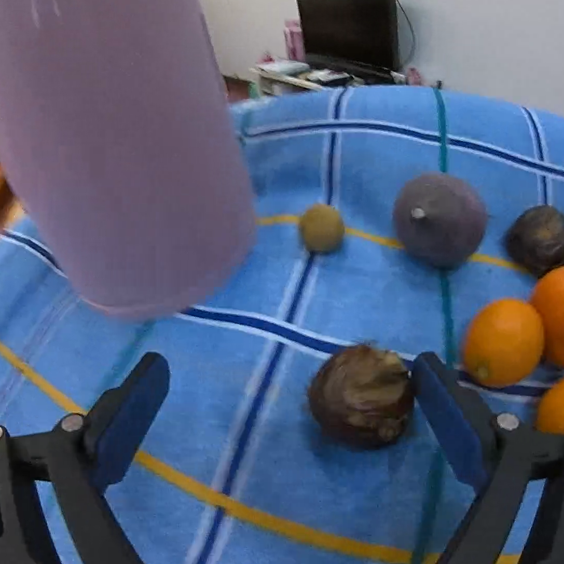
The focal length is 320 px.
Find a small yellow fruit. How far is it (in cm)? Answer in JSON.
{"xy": [321, 223], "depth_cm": 16.9}
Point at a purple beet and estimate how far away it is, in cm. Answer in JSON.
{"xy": [439, 216], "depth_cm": 13.7}
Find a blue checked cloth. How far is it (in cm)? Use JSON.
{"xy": [234, 495], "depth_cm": 9.5}
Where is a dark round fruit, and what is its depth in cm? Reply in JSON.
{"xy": [361, 399], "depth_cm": 9.8}
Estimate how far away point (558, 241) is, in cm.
13.3
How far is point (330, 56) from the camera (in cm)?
159.7
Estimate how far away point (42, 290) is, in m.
0.18
